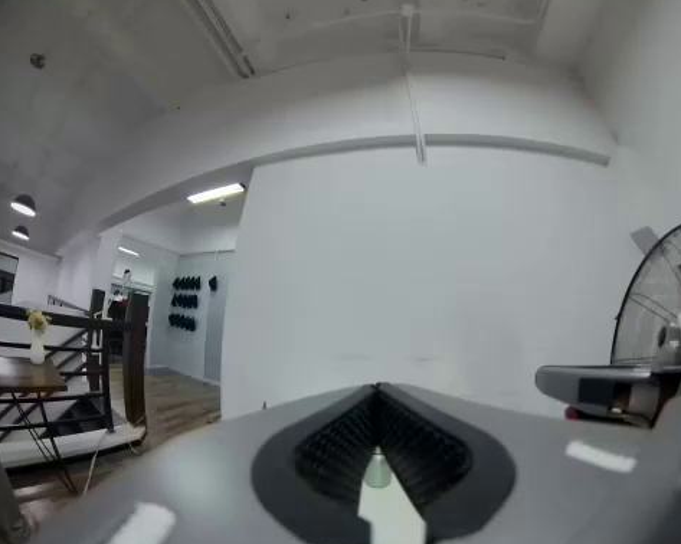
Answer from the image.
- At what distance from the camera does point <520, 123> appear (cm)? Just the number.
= 84.8
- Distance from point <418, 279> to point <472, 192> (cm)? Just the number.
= 51.4
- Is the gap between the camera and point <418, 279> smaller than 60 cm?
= No.
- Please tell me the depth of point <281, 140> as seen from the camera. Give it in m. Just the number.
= 1.248
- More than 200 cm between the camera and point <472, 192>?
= No.
